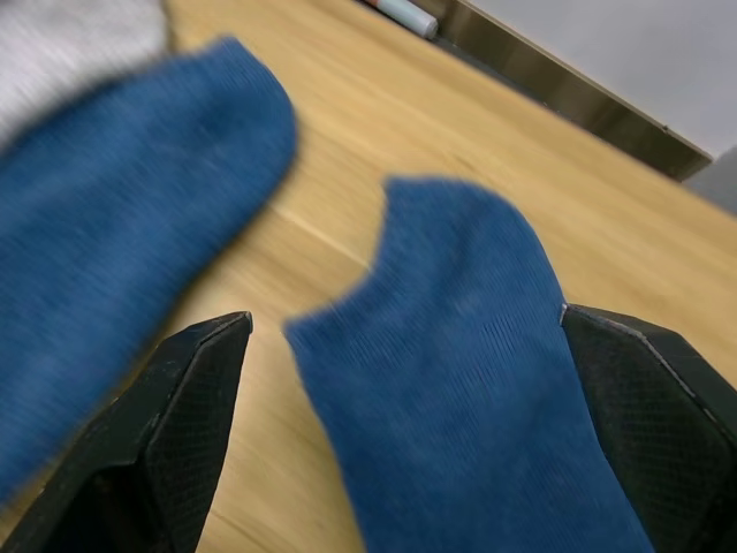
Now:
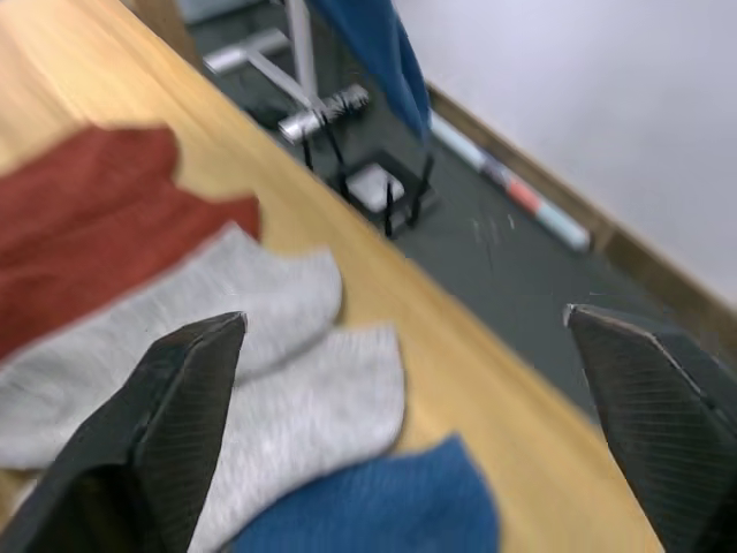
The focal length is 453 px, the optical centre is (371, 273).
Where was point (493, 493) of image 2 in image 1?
[300, 112]
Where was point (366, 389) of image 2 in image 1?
[133, 42]
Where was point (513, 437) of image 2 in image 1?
[315, 60]
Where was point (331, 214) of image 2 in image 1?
out of view
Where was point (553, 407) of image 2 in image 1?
[355, 26]
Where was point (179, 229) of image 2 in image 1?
out of view
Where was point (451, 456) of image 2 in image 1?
[244, 79]
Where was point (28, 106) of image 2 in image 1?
out of view
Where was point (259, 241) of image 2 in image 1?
out of view
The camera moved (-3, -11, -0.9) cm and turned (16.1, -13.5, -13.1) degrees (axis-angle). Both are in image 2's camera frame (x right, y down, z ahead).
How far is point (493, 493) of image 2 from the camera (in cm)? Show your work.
Same point in image 1: (300, 112)
Lens distortion: small
Corrected for the turn = (300, 112) rotated by (-16.1, 13.5, 13.1) degrees = (430, 246)
Shift in y = 246 - 493 = -247 px
Pixels from centre = 246 - 273 = -27 px
Depth = (focal length * move down - pixels from centre * move ahead) / shift = (453 * (-11) - (-27) * (-0.9)) / (-247) = (-4983 - 24.3) / (-247) = -5007.3 / (-247) = 20.3 cm
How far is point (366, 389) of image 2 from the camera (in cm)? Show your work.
Same point in image 1: (133, 42)
Lens distortion: small
Corrected for the turn = (133, 42) rotated by (-16.1, 13.5, 13.1) degrees = (306, 168)
Shift in y = 168 - 389 = -221 px
Pixels from centre = 168 - 273 = -105 px
Depth = (focal length * move down - pixels from centre * move ahead) / shift = (453 * (-11) - (-105) * (-0.9)) / (-221) = (-4983 - 94.5) / (-221) = -5077.5 / (-221) = 23.0 cm
